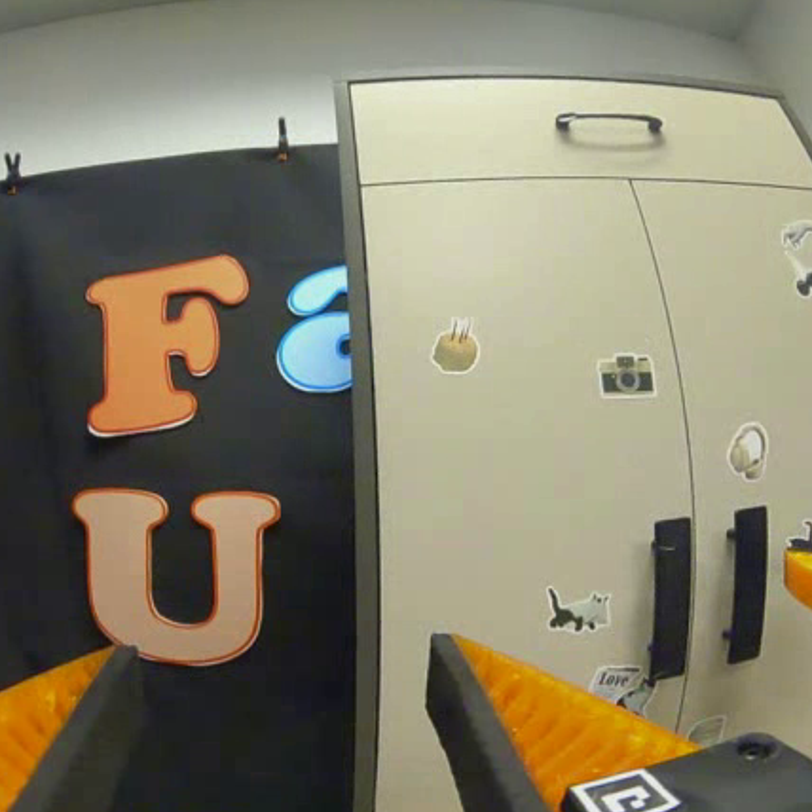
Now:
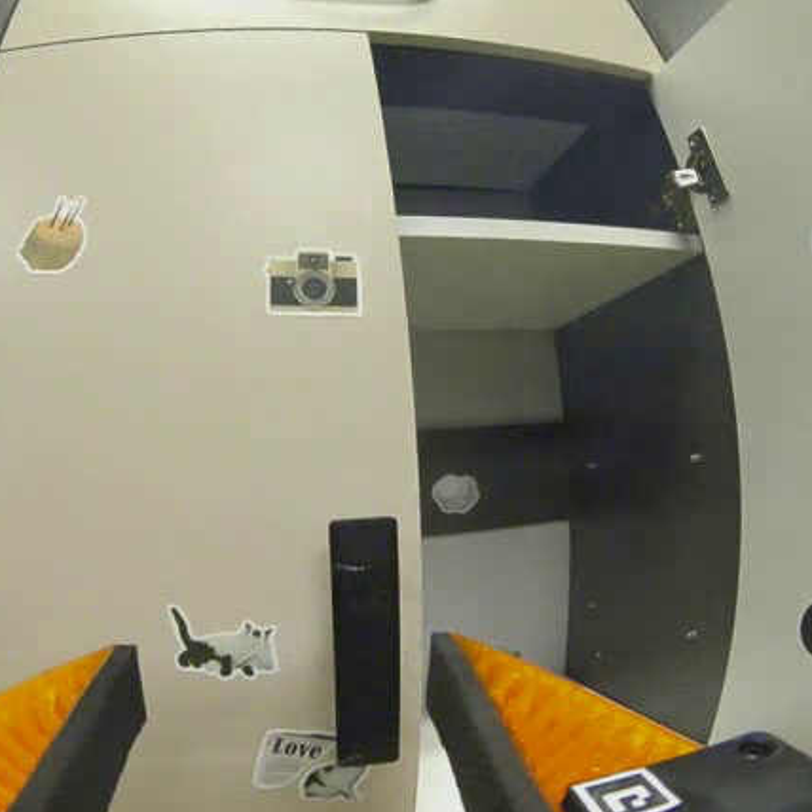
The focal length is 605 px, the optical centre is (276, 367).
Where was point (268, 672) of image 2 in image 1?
[603, 626]
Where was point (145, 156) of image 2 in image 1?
[507, 287]
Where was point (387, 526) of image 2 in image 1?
[681, 529]
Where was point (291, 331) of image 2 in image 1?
[617, 410]
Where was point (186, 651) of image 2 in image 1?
[555, 618]
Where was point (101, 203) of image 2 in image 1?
[482, 321]
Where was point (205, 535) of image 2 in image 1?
[574, 544]
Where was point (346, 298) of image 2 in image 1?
[647, 386]
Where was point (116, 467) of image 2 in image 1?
[519, 504]
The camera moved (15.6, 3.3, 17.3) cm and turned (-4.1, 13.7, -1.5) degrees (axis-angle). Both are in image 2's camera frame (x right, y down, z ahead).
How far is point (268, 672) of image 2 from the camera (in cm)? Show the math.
Match in image 1: (603, 626)
Lens distortion: too large to triangulate
Depth ≈ 27.3 cm
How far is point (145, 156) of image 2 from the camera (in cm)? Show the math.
Match in image 1: (507, 287)
Lens distortion: too large to triangulate
Depth ≈ 33.4 cm
